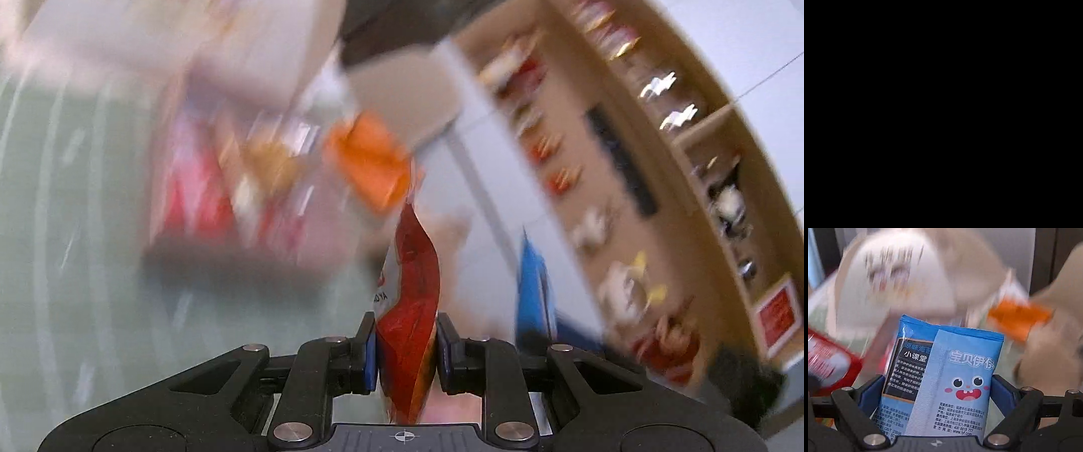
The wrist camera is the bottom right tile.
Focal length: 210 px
> I need to know: is the large white bag at (900, 276) nearer the camera than the blurred orange packet at (1018, 315) is? Write 1 for yes and 0 for no.
0
> between pixel (971, 266) and the wide blue snack packet at (942, 372) which is further from camera
Answer in a sentence.
That would be pixel (971, 266).
> Distance to pixel (810, 316) exceeds distance to pixel (872, 248) by how much? Answer in a sentence.
Pixel (810, 316) is farther by 11.1 centimetres.
> Which is nearer in depth, pixel (980, 298) or pixel (949, 331)? Tell me briefly.
Pixel (949, 331), it seems.
> Note to self: check how much farther pixel (1052, 272) is from the camera than pixel (964, 298). Tell me briefly.
About 98.9 centimetres.
